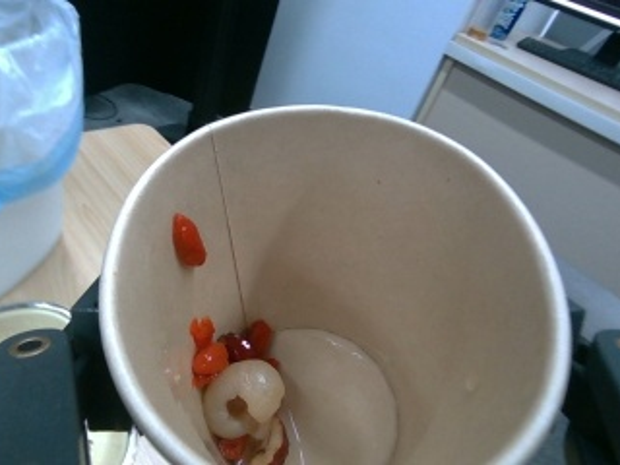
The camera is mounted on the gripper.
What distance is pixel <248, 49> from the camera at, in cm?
It's roughly 155.2 centimeters from the lens.

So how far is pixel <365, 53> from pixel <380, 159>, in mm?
roughly 1529 millimeters

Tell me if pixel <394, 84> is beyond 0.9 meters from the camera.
yes

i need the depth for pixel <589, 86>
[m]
Pixel <589, 86> sits about 1.269 meters away.

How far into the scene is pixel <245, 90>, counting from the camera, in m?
The depth is 1.654 meters.

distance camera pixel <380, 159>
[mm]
The depth is 107 millimeters.

